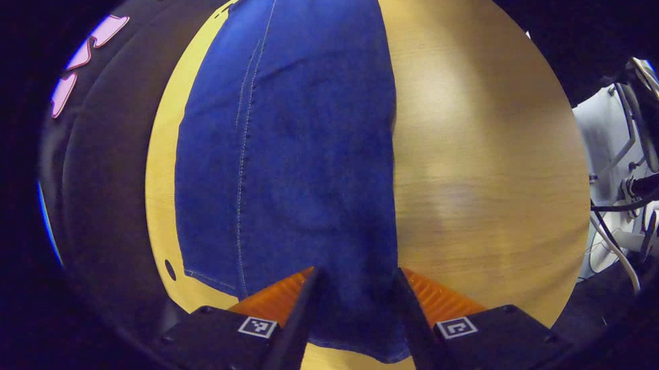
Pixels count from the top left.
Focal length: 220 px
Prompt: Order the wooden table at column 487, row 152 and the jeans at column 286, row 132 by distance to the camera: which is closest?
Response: the wooden table

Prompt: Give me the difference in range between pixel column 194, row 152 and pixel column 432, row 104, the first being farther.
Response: ~0.101 meters

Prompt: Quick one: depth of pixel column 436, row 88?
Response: ~0.137 meters

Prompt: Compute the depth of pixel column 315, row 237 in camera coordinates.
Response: ~0.164 meters

